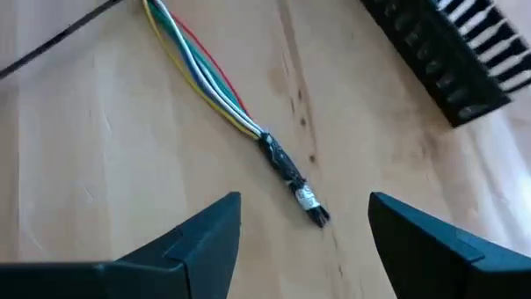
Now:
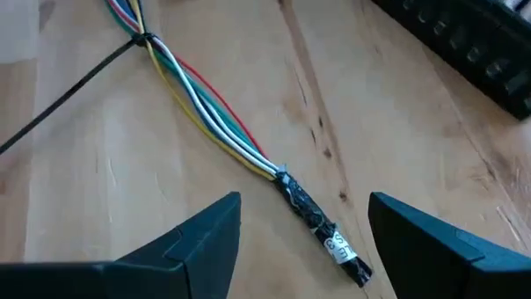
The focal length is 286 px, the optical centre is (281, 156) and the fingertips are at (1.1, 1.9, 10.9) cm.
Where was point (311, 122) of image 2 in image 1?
[292, 94]
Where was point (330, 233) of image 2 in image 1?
[300, 185]
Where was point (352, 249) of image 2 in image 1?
[316, 199]
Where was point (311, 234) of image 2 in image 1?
[286, 185]
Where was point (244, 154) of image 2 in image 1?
[234, 114]
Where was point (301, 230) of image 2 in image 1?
[278, 181]
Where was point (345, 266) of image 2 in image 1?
[311, 212]
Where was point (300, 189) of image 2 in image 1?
[280, 148]
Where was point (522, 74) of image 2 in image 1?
[462, 89]
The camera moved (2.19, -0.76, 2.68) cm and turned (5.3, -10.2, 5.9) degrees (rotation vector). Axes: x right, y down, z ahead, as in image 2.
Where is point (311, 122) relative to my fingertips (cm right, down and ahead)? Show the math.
In image 1: (292, 94)
Lens distortion: small
Without the rotation = (292, 94) rotated by (-5.3, 10.2, -5.9) degrees = (338, 117)
Disparity in x = 338 - 311 = 27 px
Pixels from centre = 338 - 281 = 57 px
Depth = (focal length * move right - pixels from centre * move ahead) / disparity = (286 * 2.19 - 57 * 2.68) / 27 = (626.34 - 152.76) / 27 = 473.58 / 27 = 17.5 cm
Right of the camera = (x - centre x) * depth / focal length = (311 - 281) * 17.5 / 286 = 1.8 cm
Down from the camera = (y - centre y) * depth / focal length = (122 - 156) * 17.5 / 286 = -2.1 cm
Offset = (right, down, depth) - fingertips = (1.8, -2.1, 17.5) - (1.1, 1.9, 10.9) = (0.7, -4.0, 6.6) cm
If I closed now, would that point be between the fingertips? no
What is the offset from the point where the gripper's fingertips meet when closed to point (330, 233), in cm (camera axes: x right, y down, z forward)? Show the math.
In image 1: (300, 185)
Lens distortion: small
Without the rotation = (300, 185) rotated by (-5.3, 10.2, -5.9) degrees = (357, 208)
Disparity in x = 357 - 330 = 27 px
Pixels from centre = 357 - 281 = 76 px
Depth = (focal length * move right - pixels from centre * move ahead) / disparity = (286 * 2.19 - 76 * 2.68) / 27 = (626.34 - 203.68) / 27 = 422.66 / 27 = 15.7 cm
Right of the camera = (x - centre x) * depth / focal length = (330 - 281) * 15.7 / 286 = 2.7 cm
Down from the camera = (y - centre y) * depth / focal length = (233 - 156) * 15.7 / 286 = 4.2 cm
Offset = (right, down, depth) - fingertips = (2.7, 4.2, 15.7) - (1.1, 1.9, 10.9) = (1.6, 2.3, 4.8) cm
If I closed now, would that point be between the fingertips? no
